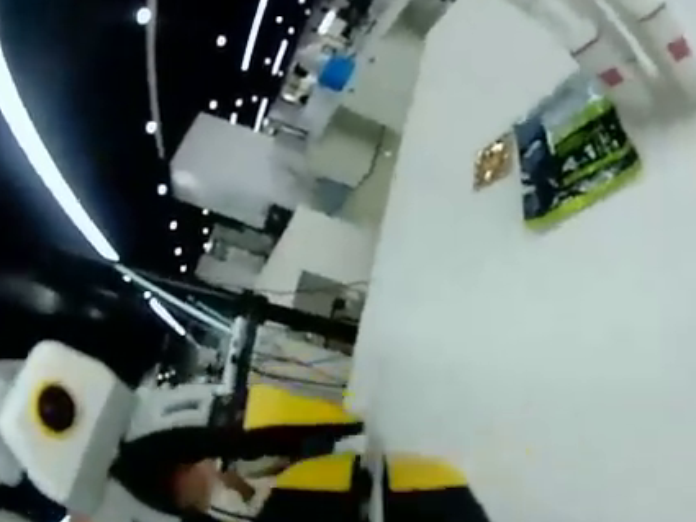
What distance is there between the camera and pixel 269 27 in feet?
15.32

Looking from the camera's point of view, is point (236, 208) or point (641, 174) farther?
point (236, 208)

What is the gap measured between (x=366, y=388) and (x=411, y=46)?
101.19 inches

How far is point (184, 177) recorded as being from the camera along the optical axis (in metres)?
4.13

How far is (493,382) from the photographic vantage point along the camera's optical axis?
23.5 cm

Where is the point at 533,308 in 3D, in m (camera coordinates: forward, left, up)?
(0.227, -0.137, -0.033)

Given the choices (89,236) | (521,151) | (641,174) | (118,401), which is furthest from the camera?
(89,236)

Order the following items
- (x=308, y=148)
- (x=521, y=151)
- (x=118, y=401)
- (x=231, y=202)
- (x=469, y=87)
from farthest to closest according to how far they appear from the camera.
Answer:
1. (x=231, y=202)
2. (x=308, y=148)
3. (x=469, y=87)
4. (x=521, y=151)
5. (x=118, y=401)

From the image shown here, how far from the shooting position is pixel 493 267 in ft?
0.94

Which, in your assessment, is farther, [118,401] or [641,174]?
[641,174]

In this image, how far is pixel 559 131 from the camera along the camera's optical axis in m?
0.25

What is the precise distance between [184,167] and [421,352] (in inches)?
178.65

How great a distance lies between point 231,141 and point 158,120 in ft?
3.92

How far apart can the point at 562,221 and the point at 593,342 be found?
101 millimetres

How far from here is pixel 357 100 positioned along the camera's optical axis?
269.2 cm

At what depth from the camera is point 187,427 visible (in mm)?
130

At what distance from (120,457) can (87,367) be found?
4.8 centimetres

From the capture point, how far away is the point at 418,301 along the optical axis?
1.301 feet

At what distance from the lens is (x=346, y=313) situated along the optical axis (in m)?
2.32

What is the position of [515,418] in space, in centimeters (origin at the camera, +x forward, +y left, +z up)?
(20.1, -11.7, -10.8)

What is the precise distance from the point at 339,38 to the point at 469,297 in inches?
214.08

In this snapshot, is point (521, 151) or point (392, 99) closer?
point (521, 151)

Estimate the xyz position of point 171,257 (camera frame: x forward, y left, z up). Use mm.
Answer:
(5531, 3137, 128)
